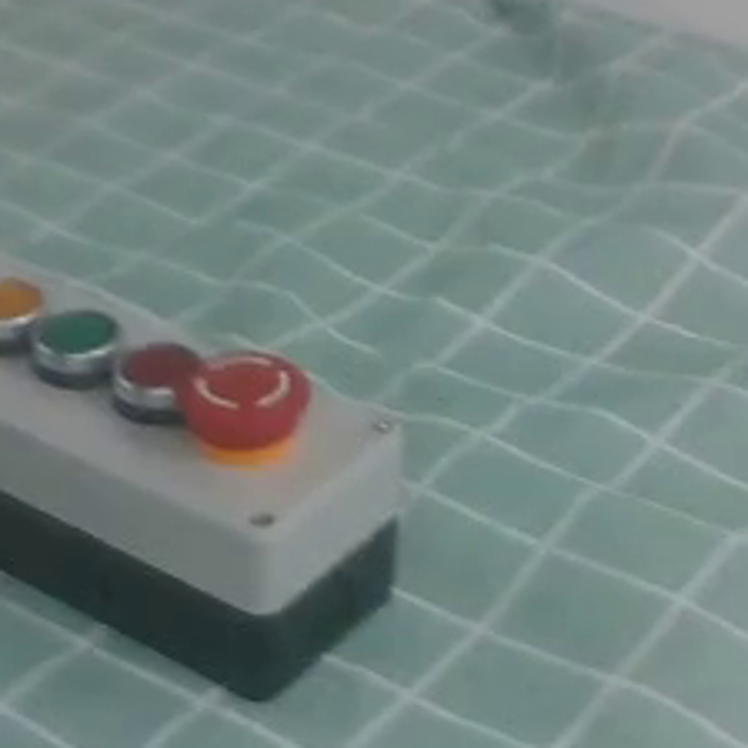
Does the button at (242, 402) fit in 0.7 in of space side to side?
No.
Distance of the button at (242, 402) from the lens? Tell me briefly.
The range from the camera to the button at (242, 402) is 22.9 in.
